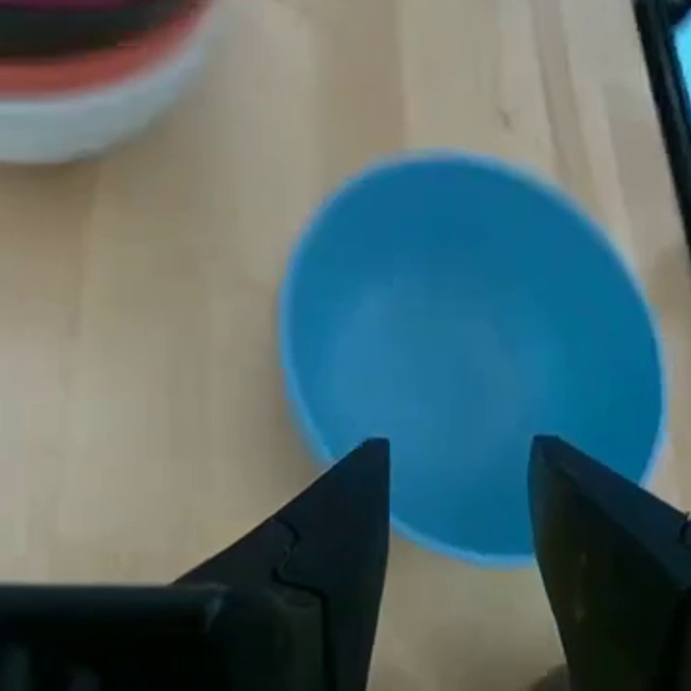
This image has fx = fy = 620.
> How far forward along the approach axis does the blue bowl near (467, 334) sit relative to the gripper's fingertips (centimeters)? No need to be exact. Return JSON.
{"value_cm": 18}
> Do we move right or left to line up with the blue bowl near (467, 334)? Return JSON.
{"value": "right"}
